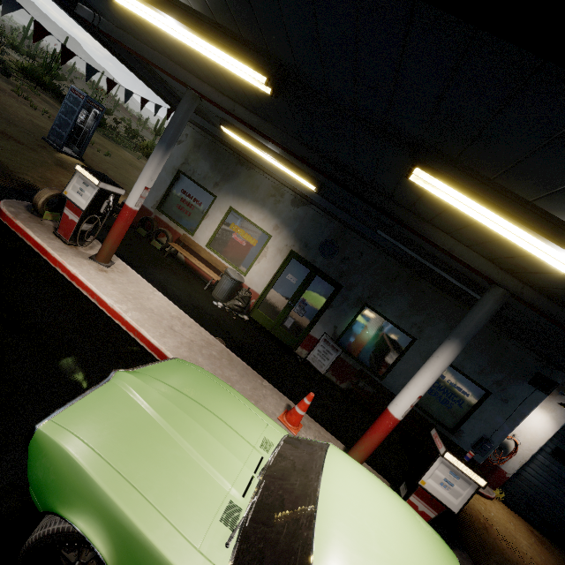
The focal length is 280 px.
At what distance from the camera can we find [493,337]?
24.7 feet

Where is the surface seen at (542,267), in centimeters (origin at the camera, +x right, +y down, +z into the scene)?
(294, -16, 319)

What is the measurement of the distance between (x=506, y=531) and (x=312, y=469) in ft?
26.4

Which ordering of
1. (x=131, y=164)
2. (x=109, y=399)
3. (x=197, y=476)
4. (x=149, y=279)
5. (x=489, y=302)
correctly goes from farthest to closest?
(x=131, y=164) → (x=149, y=279) → (x=489, y=302) → (x=109, y=399) → (x=197, y=476)

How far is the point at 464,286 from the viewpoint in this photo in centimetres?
585

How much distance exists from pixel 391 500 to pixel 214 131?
32.4 feet

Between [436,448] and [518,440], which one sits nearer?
[436,448]

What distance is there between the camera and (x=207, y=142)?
928 cm

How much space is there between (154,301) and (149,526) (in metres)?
4.63

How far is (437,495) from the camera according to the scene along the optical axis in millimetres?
4176

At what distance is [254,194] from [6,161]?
23.4 feet

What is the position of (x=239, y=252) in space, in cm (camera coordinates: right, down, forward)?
(-140, -96, 921)

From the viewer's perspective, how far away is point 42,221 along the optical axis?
6023 millimetres

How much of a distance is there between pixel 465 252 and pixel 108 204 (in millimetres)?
6631

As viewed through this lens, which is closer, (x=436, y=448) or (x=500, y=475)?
(x=436, y=448)

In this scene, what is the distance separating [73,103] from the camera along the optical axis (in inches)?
477

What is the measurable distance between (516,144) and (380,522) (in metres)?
3.04

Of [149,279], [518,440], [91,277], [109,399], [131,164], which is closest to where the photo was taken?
[109,399]

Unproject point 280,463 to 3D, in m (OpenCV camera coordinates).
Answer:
(-0.02, 1.81, 2.84)

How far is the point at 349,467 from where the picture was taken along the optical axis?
112 inches

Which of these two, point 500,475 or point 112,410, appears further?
point 500,475

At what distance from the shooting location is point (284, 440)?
10.8 feet

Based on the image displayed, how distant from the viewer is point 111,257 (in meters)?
6.05
